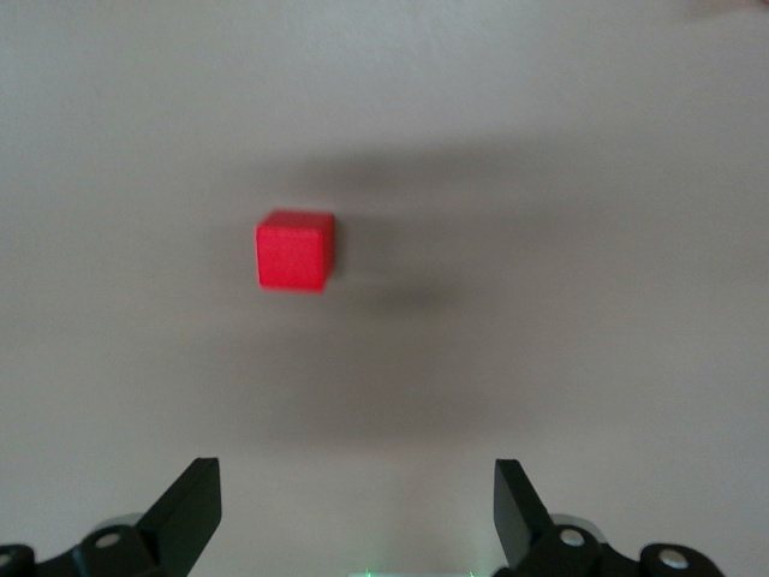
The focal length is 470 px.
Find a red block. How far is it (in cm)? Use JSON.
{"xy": [294, 239], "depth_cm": 32.8}
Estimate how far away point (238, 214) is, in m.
0.373
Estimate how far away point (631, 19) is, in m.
0.305
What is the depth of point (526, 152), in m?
0.343
